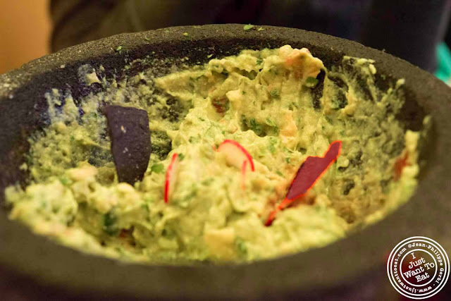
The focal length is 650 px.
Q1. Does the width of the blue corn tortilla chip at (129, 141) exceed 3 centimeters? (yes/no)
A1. No

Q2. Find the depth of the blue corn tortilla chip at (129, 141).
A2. 26.8 centimeters

